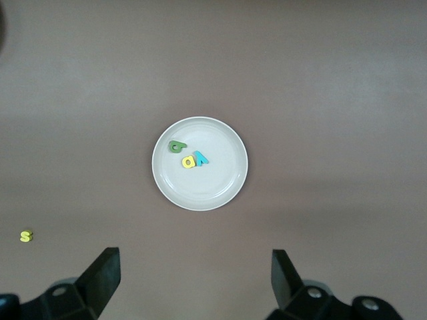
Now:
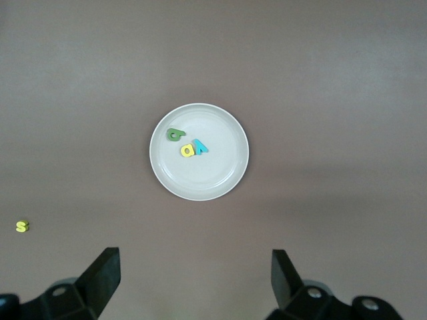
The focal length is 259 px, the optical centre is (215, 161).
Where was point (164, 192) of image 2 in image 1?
[166, 202]
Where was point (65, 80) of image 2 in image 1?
[72, 95]
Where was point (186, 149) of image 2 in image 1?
[187, 161]
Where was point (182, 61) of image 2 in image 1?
[184, 76]
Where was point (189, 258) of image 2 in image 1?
[189, 268]
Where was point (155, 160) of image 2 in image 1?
[157, 171]
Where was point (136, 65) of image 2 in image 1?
[140, 80]
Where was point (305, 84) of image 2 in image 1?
[301, 98]
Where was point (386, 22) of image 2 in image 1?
[376, 40]
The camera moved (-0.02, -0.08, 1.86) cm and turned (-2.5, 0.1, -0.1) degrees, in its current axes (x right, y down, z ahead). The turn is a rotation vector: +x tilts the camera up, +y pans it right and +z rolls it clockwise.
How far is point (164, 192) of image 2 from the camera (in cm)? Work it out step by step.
Same point in image 1: (166, 202)
Lens distortion: small
With the camera's turn undone = (166, 202) rotated by (2.5, -0.1, 0.1) degrees = (166, 190)
Disparity in x = 166 - 164 = 2 px, too small to triangulate
Depth ≈ 55.6 cm
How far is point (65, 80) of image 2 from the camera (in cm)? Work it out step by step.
Same point in image 1: (72, 95)
Lens distortion: small
With the camera's turn undone = (72, 95) rotated by (2.5, -0.1, 0.1) degrees = (70, 82)
Disparity in x = 70 - 65 = 5 px, too small to triangulate
Depth ≈ 50.6 cm
